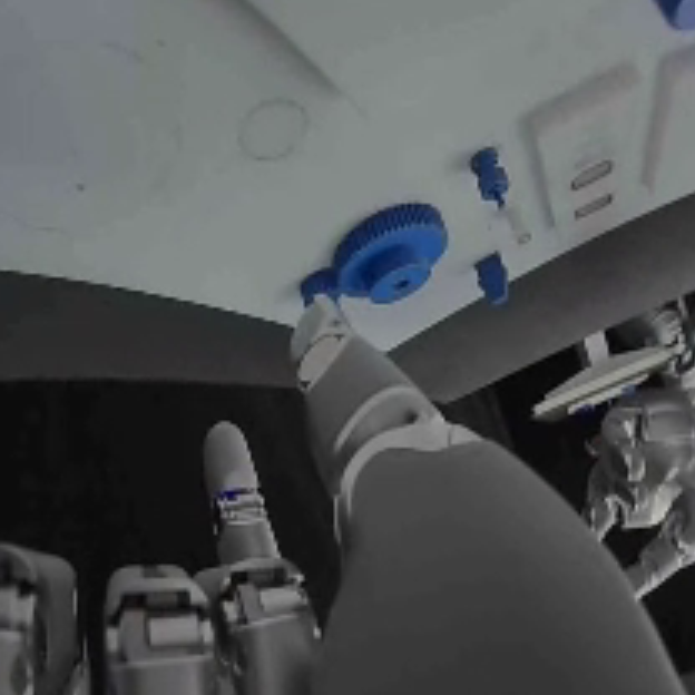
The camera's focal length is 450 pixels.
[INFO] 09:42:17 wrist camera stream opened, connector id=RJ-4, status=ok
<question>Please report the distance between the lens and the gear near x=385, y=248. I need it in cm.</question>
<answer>22.3</answer>
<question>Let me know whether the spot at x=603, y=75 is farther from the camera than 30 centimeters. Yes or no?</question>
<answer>no</answer>
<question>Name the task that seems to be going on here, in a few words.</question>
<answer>Handling or assembling blue gear parts</answer>
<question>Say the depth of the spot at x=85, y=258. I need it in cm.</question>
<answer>16.0</answer>
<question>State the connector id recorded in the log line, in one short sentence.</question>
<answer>The connector id is RJ-4.</answer>
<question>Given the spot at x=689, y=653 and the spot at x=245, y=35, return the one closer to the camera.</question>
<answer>spot at x=245, y=35</answer>
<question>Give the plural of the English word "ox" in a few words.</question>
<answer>The plural is "oxen"</answer>
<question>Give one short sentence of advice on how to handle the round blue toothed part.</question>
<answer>Grip it gently by its raised hub or rim so the teeth aren't damaged.</answer>
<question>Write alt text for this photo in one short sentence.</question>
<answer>A robotic hand reaches toward blue plastic parts on a pale surface.</answer>
